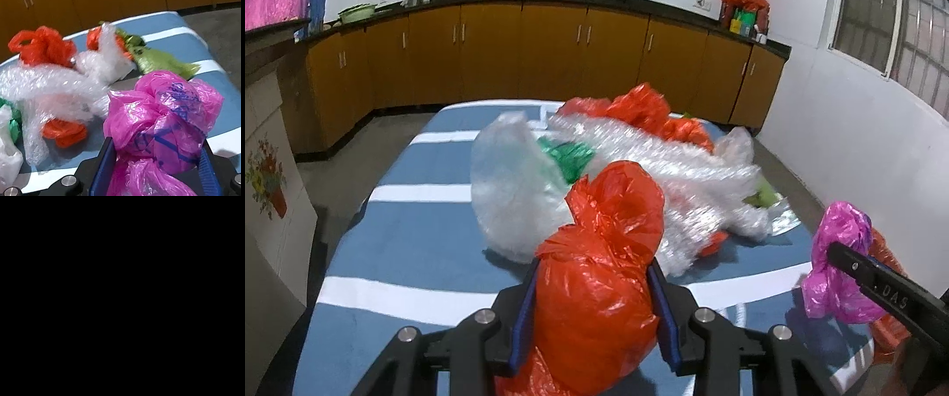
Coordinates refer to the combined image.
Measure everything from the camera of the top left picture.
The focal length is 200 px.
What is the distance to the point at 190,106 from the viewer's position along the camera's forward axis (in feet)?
0.343

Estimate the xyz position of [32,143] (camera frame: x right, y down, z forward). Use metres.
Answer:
(-0.103, 0.051, 0.216)

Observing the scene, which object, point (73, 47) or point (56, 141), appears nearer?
point (56, 141)

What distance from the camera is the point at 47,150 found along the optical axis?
0.743ft

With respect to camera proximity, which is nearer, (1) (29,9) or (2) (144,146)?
(2) (144,146)

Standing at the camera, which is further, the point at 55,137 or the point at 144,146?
the point at 55,137

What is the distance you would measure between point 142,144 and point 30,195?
2.47 inches

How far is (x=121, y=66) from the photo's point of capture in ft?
0.832

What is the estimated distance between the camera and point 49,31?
0.968ft

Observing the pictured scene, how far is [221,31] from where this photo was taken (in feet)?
4.210

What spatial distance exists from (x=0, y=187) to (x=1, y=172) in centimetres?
3.3

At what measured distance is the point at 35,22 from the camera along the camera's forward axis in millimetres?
1634

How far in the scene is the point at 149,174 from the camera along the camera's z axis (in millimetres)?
101

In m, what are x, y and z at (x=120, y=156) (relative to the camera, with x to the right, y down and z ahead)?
(0.000, 0.034, 0.115)

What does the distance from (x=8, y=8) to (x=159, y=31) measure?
1728 millimetres

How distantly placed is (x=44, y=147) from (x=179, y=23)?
0.355 m

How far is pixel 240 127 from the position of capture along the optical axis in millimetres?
179

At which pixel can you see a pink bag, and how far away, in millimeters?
(159, 149), 102 millimeters
